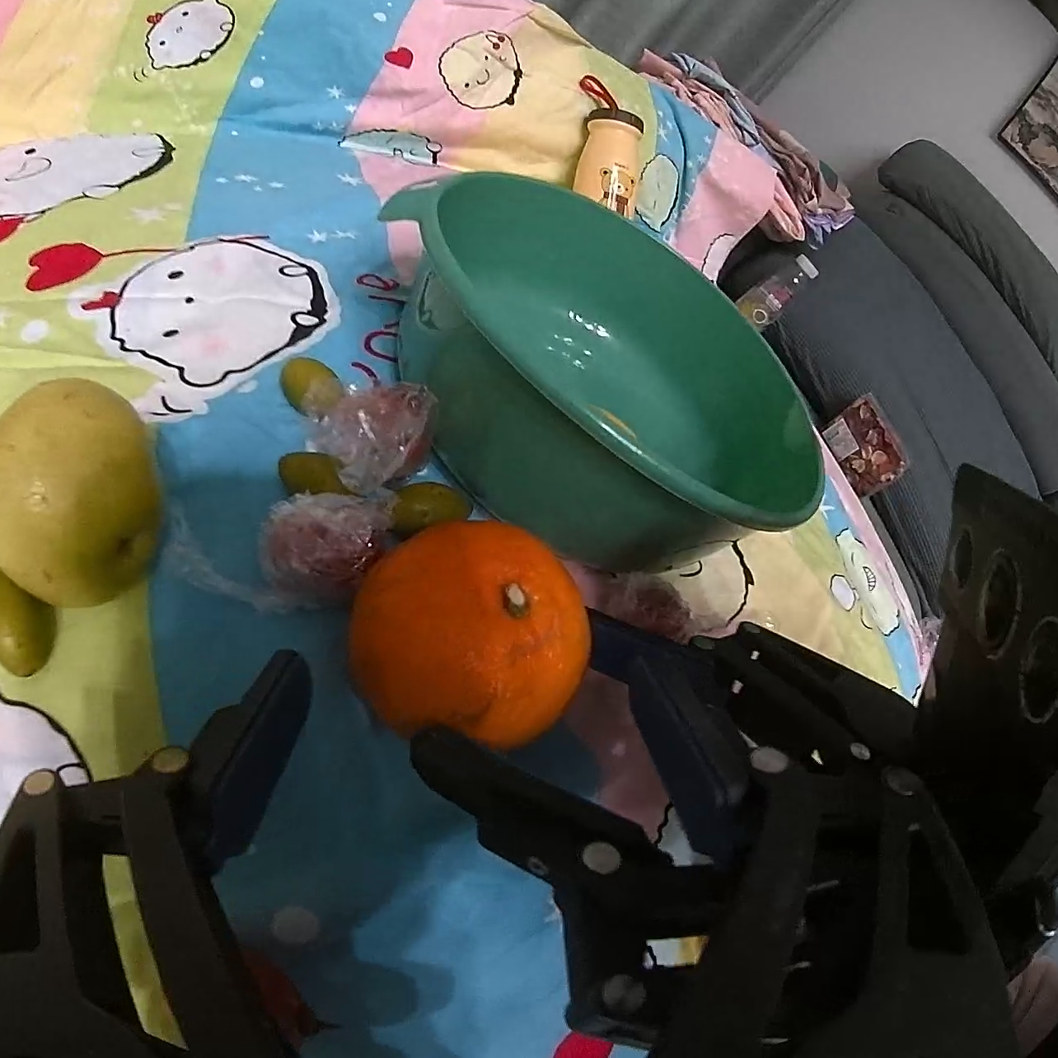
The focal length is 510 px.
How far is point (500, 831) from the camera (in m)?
0.085
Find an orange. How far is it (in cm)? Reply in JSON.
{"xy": [467, 630], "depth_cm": 10.9}
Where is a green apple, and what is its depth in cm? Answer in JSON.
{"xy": [63, 489], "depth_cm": 8.3}
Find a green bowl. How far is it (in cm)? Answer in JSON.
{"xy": [641, 382], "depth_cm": 28.6}
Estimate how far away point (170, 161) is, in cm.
22.1
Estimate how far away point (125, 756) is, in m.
0.095
